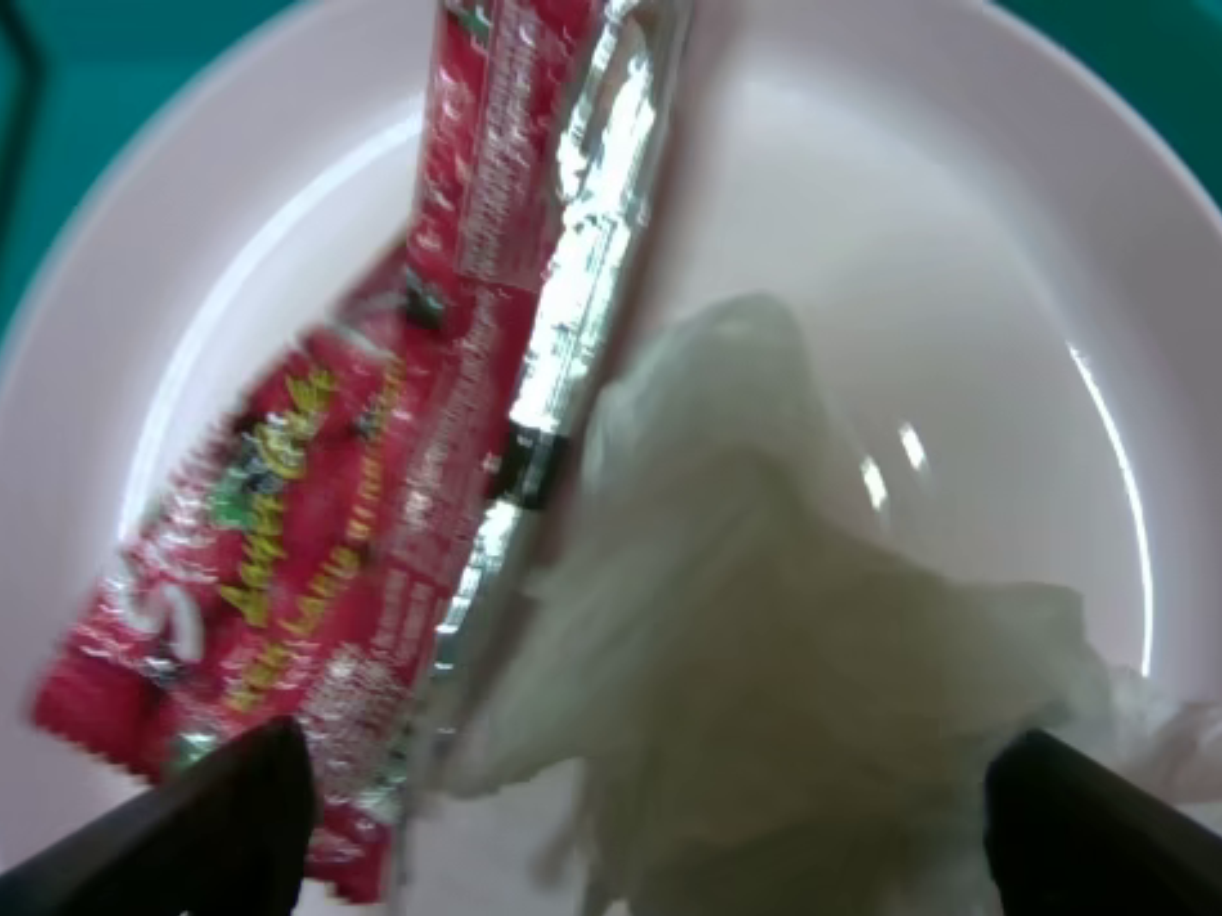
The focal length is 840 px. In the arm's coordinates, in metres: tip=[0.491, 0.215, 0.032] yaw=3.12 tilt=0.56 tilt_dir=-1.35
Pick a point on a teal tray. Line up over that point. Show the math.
Teal tray: at (73, 73)
Going straight down, the gripper lands at: (669, 724)
Gap right in the image ≈ -0.115 m
Gap up in the image ≈ 0.114 m
Image right, in the arm's axes = (cos(yaw), sin(yaw)) = (cos(3.12), sin(3.12)) = (-1.000, 0.022)
Image up, in the arm's axes = (-sin(yaw), cos(yaw)) = (-0.022, -1.000)
Move = gap right * image right + gap up * image up = -0.115 * (-1.000, 0.022) + 0.114 * (-0.022, -1.000) = (0.112, -0.117) m
Goal = tip + move = (0.491, 0.215) + (0.112, -0.117) = (0.603, 0.098) m
Distance to move = sqrt(0.112^2 + (-0.117)^2) = 0.162 m
Lined up to begin with (within 0.02 m)? 0.162 >= 0.02, so no
